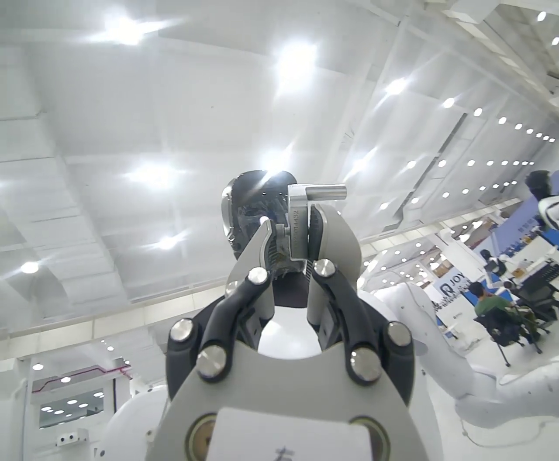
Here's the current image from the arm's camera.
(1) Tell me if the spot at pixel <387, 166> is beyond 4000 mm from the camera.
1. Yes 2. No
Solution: 1
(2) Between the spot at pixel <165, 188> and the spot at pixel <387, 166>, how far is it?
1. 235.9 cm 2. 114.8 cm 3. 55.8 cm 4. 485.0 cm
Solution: 4
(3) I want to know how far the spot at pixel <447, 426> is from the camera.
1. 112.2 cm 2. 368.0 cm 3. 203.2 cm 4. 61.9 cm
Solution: 3
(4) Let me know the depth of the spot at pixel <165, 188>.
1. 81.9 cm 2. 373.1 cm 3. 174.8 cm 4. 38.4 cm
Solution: 2
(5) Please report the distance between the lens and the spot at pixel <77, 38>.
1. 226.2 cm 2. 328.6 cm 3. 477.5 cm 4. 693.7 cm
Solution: 1
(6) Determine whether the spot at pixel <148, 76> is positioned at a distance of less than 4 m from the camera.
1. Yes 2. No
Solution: 1
